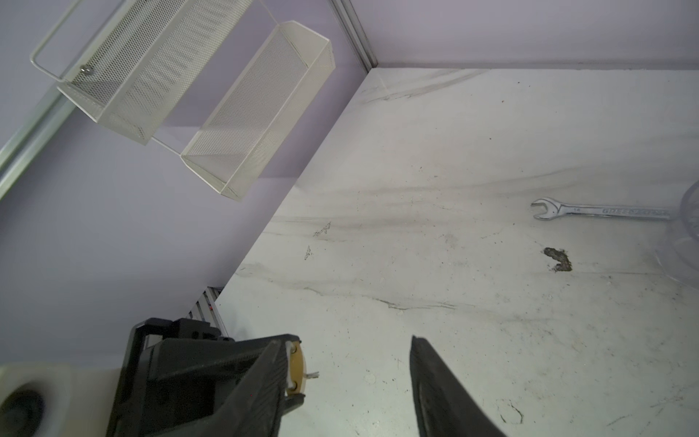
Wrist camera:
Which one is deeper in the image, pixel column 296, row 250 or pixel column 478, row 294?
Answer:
Pixel column 296, row 250.
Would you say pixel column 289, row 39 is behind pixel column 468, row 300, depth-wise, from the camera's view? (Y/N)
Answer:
Y.
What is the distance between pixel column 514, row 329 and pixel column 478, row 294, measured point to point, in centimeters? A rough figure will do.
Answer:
~5 centimetres.
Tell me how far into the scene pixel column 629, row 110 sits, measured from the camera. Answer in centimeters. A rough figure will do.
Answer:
~31 centimetres.
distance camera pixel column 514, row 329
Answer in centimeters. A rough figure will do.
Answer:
~28 centimetres.
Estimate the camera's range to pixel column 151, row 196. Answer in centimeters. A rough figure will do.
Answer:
~49 centimetres.
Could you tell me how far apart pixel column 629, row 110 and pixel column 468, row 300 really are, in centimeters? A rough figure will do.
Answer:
~31 centimetres.
